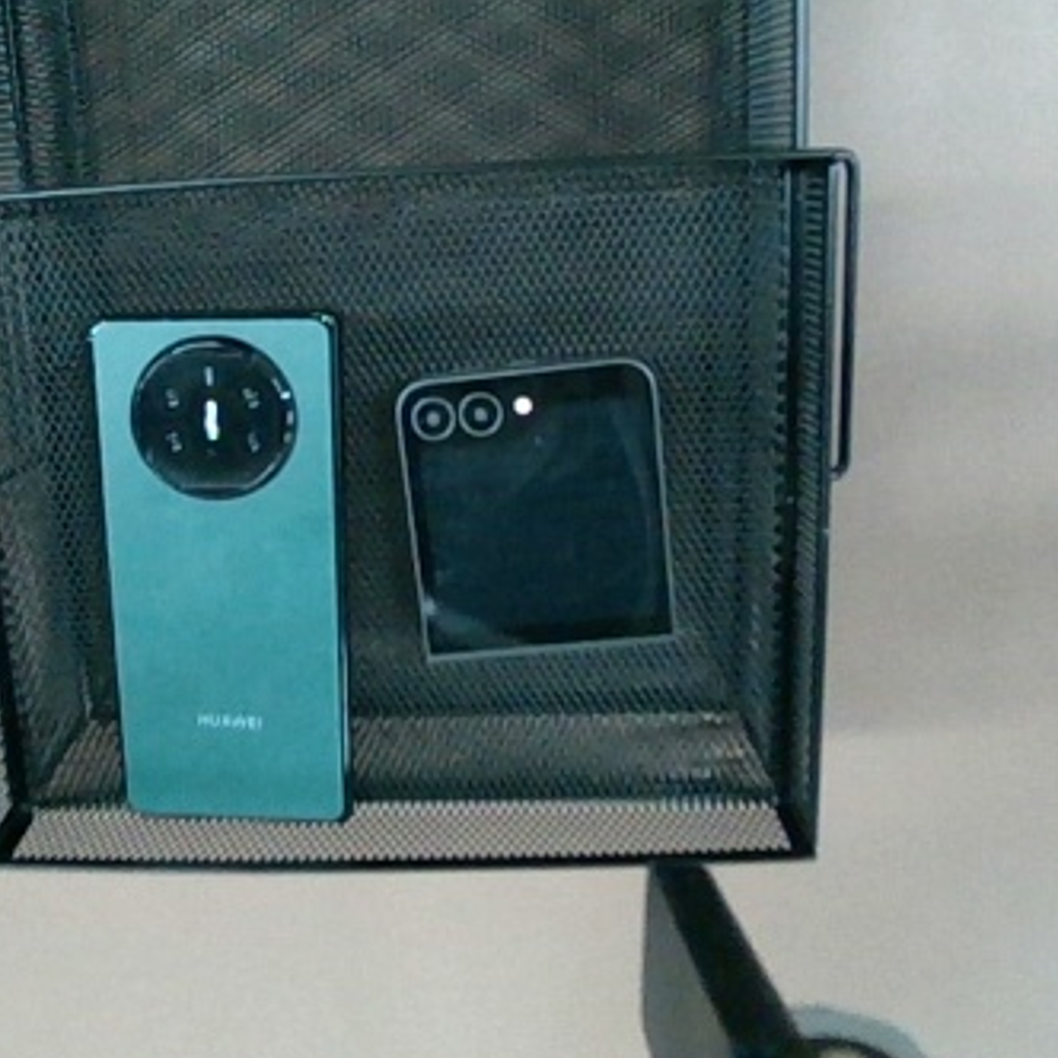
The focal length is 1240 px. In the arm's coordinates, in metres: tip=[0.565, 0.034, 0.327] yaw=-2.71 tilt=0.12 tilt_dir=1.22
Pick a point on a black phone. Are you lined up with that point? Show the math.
Black phone: at (536, 508)
Going straight down, the gripper lands at: (393, 508)
Gap right in the image ≈ 0.041 m
Gap up in the image ≈ 0.004 m
Image right, in the arm's axes = (cos(yaw), sin(yaw)) = (cos(-2.71), sin(-2.71)) = (-0.908, -0.418)
Image up, in the arm's axes = (-sin(yaw), cos(yaw)) = (0.418, -0.908)
Move = gap right × image right + gap up × image up = 0.041 × (-0.908, -0.418) + 0.004 × (0.418, -0.908) = (-0.036, -0.021) m
Target = tip + move = (0.565, 0.034) + (-0.036, -0.021) = (0.529, 0.013) m
Length of the move = √((-0.036)² + (-0.021)²) = 0.042 m
Lined up (within 0.02 m)? 0.042 ≥ 0.02, so no
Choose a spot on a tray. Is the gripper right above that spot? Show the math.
Tray: at (801, 476)
Going straight down, the gripper lands at: (393, 508)
Gap right in the image ≈ 0.115 m
Gap up in the image ≈ 0.012 m
Image right, in the arm's axes = (cos(yaw), sin(yaw)) = (cos(-2.71), sin(-2.71)) = (-0.908, -0.418)
Image up, in the arm's axes = (-sin(yaw), cos(yaw)) = (0.418, -0.908)
Move = gap right × image right + gap up × image up = 0.115 × (-0.908, -0.418) + 0.012 × (0.418, -0.908) = (-0.099, -0.059) m
Target = tip + move = (0.565, 0.034) + (-0.099, -0.059) = (0.466, -0.025) m
Length of the move = √((-0.099)² + (-0.059)²) = 0.115 m
Lined up (within 0.02 m)? 0.115 ≥ 0.02, so no
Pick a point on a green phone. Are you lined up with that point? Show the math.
Green phone: at (221, 572)
Going straight down, the gripper lands at: (393, 508)
Gap right in the image ≈ -0.050 m
Gap up in the image ≈ -0.017 m
Image right, in the arm's axes = (cos(yaw), sin(yaw)) = (cos(-2.71), sin(-2.71)) = (-0.908, -0.418)
Image up, in the arm's axes = (-sin(yaw), cos(yaw)) = (0.418, -0.908)
Move = gap right × image right + gap up × image up = -0.050 × (-0.908, -0.418) + (-0.017) × (0.418, -0.908) = (0.038, 0.036) m
Target = tip + move = (0.565, 0.034) + (0.038, 0.036) = (0.603, 0.070) m
Length of the move = √(0.038² + 0.036²) = 0.052 m
Lined up (within 0.02 m)? 0.052 ≥ 0.02, so no
